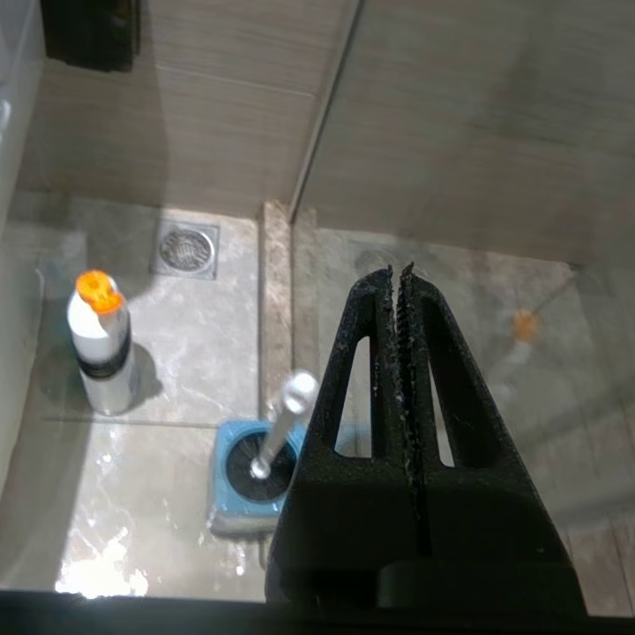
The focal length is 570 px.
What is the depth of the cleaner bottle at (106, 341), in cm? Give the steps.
Physical span ≈ 5.7 cm
Endpoints: (74, 348), (130, 336)
Span in the image = √((130 − 74)² + (348 − 336)²) = 57 px
Depth = focal length × physical span ÷ span in the image = 570 × 5.7 ÷ 57 = 57.0 cm
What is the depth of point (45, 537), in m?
0.668
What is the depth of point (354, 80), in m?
0.696
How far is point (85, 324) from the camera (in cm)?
56.1
